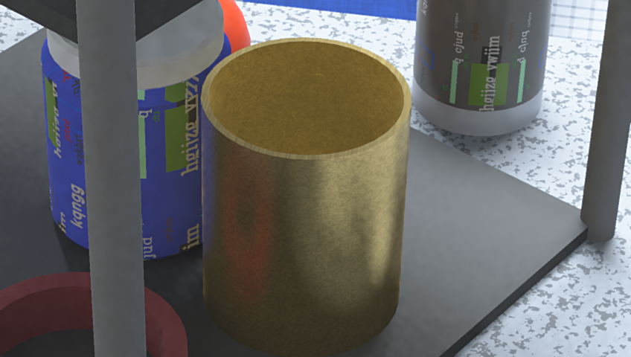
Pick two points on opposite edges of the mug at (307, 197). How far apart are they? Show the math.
Physical size ≈ 8.4 cm
Endpoints: (202, 197), (405, 197)
Size in the image = 405 - 202 = 203 px
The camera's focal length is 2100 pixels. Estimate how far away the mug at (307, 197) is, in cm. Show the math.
Distance = focal length × physical size / size in the image = 2100 × 8.4 / 203 = 86.9 cm
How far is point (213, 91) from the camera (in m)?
0.86
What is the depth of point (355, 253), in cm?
85.3
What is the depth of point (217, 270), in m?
0.88
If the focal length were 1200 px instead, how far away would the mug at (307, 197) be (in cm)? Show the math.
Distance = focal length × physical size / size in the image = 1200 × 8.4 / 203 = 49.7 cm
